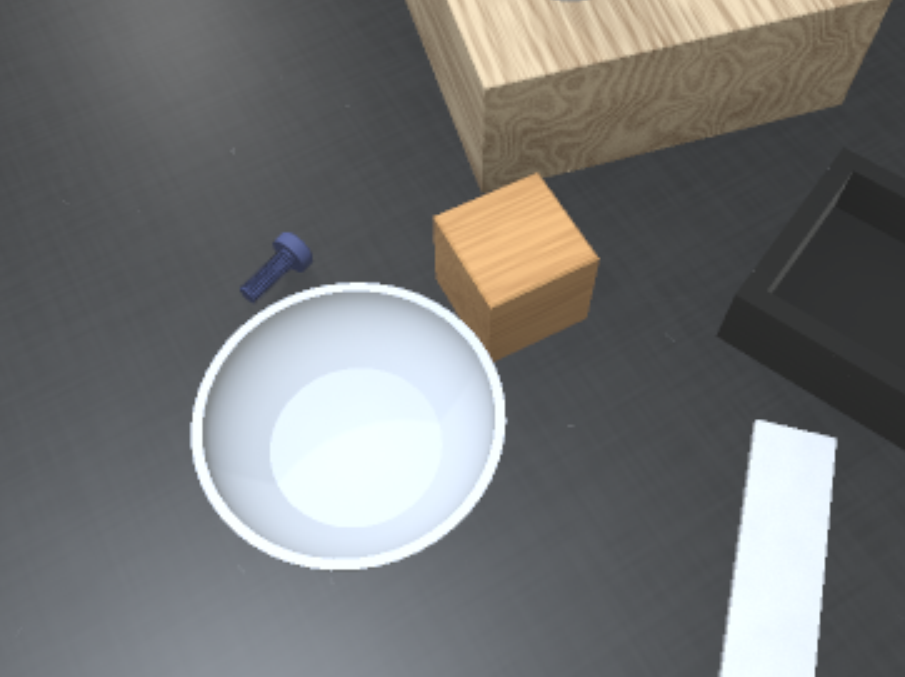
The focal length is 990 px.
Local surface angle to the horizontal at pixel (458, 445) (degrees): 41 degrees
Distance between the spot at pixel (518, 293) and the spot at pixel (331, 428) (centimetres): 8 cm
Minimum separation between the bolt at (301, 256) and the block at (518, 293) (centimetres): 4 cm
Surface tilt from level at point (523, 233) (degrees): 0 degrees
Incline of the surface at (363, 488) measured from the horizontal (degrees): 0 degrees
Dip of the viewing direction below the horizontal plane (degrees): 61 degrees
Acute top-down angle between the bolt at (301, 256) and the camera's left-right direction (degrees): 51 degrees
